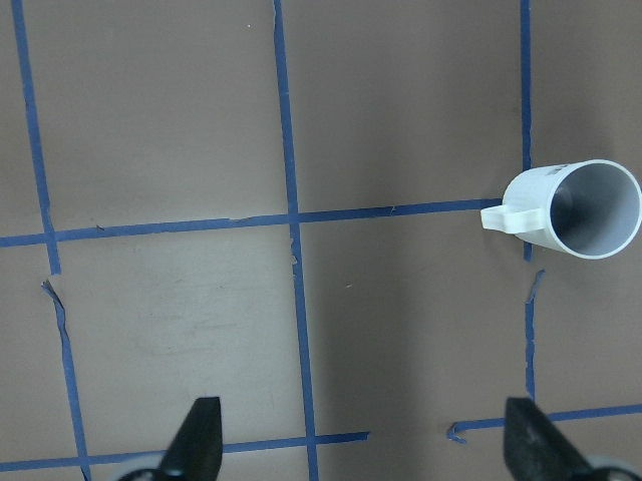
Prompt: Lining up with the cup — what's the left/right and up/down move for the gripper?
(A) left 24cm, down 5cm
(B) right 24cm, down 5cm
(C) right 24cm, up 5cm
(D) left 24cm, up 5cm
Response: (C) right 24cm, up 5cm

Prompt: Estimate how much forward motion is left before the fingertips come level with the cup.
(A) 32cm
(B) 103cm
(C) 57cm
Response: (A) 32cm

